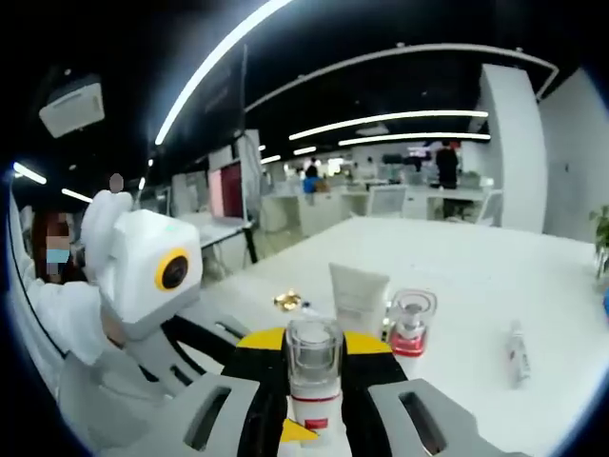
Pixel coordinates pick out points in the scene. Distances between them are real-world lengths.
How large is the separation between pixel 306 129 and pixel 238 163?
14.692ft

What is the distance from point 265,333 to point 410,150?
191.00 inches

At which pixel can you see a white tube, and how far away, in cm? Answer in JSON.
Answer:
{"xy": [359, 296], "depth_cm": 17.1}

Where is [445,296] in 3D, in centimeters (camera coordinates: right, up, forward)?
(29.2, -13.3, 37.5)

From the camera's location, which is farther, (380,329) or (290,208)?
(290,208)

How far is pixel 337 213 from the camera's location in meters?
2.821

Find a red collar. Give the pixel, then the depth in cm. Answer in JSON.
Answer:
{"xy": [409, 345], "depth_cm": 14.3}

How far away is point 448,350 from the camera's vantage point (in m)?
0.238

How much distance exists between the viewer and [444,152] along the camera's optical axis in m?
2.985

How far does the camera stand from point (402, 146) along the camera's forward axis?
401.0 centimetres

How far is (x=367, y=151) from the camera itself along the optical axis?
4327 mm

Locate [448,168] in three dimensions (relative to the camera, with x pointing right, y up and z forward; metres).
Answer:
(2.413, 1.255, 2.959)

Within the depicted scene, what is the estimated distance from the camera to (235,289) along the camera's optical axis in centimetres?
52.5

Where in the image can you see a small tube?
(517,352)

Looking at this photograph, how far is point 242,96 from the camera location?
0.447 meters

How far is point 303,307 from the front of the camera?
0.425 m

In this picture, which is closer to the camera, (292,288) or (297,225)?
(292,288)

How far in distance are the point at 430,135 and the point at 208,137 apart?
489.4cm

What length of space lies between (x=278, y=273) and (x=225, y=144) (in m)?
0.458

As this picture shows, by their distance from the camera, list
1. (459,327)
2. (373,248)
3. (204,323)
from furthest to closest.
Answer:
(373,248) > (459,327) > (204,323)
